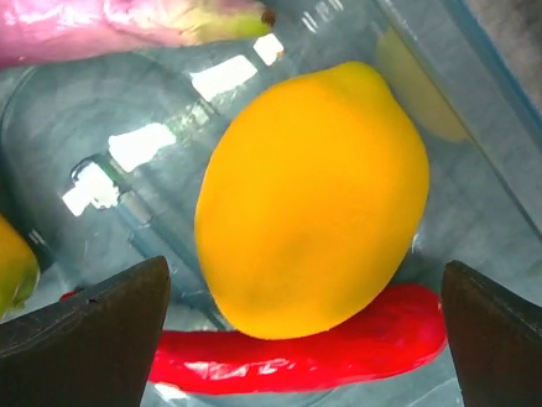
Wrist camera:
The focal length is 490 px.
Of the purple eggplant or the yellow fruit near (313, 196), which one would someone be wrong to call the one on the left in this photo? the yellow fruit
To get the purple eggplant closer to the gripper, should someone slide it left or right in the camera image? right
